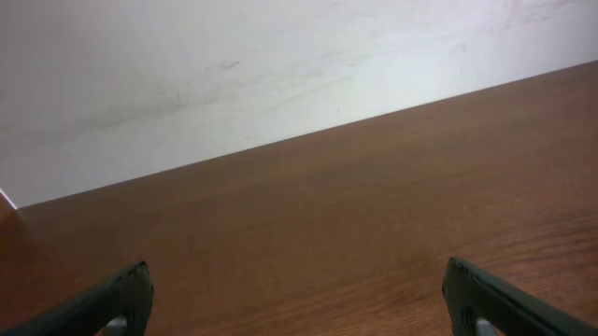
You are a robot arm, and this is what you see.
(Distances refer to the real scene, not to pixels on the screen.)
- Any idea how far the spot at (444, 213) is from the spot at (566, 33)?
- approx. 550 millimeters
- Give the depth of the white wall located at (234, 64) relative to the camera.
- approx. 551 millimeters
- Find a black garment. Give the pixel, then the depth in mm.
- I can't spot any black garment.
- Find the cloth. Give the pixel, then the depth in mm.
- This photo doesn't show any cloth.
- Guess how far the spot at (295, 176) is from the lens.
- approx. 494 millimeters
